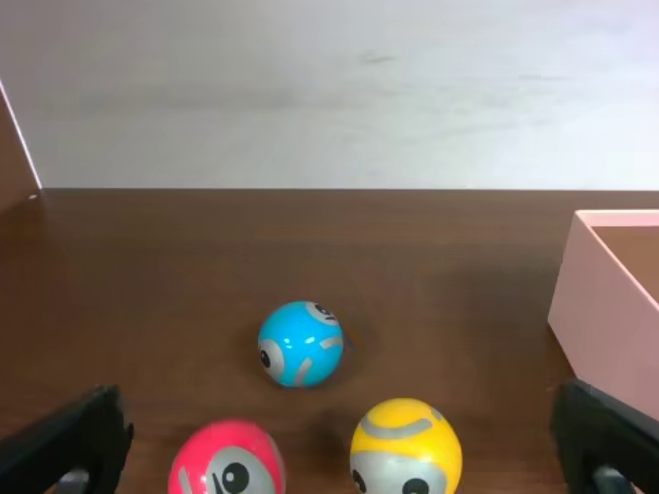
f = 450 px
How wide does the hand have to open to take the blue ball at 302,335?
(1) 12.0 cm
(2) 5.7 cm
2

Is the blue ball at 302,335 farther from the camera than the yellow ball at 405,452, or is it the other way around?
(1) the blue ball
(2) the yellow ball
1

